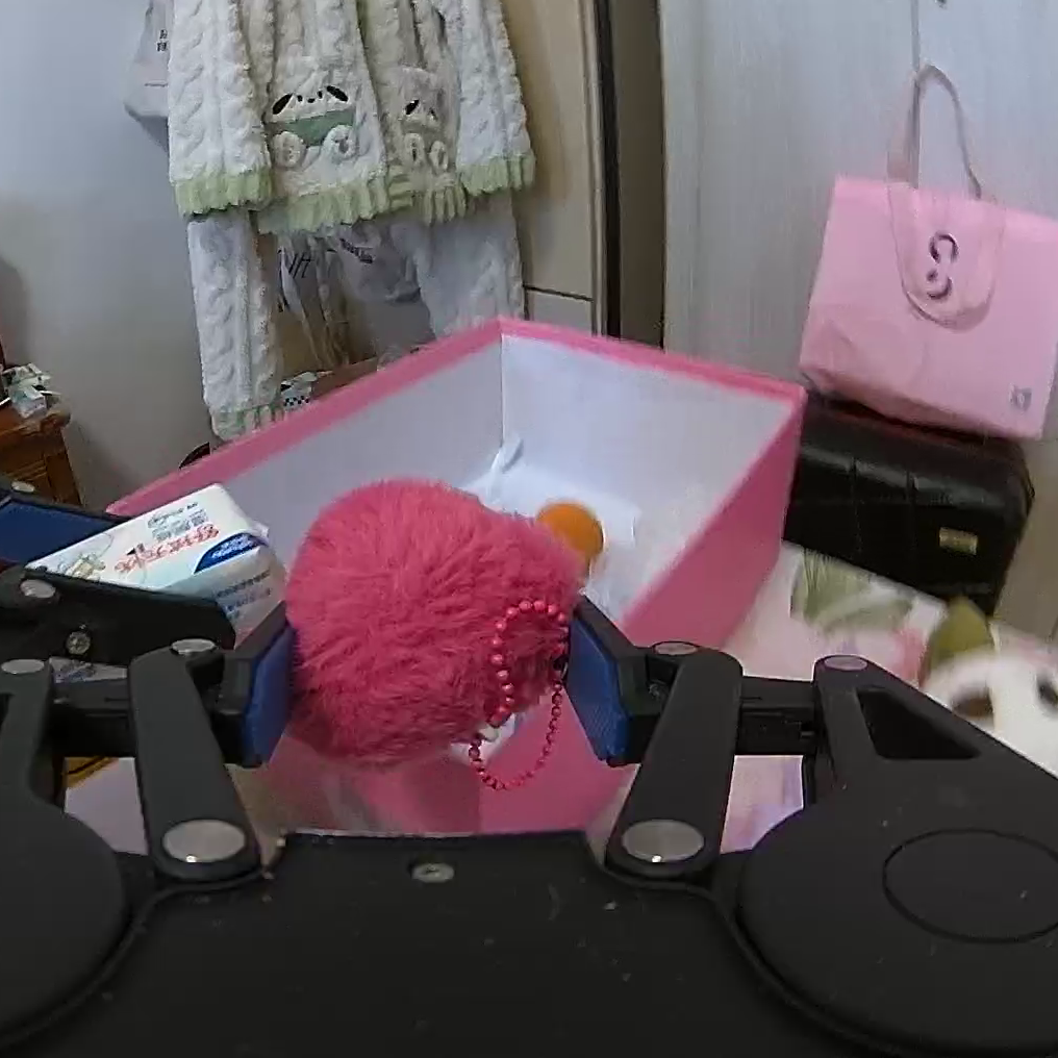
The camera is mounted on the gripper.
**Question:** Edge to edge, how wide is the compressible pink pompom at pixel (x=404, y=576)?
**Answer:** roughly 1.9 inches

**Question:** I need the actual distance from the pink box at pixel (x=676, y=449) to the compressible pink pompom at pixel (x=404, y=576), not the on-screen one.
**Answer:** roughly 13.3 inches

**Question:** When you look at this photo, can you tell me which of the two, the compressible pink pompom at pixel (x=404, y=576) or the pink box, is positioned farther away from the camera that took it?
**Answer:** the pink box

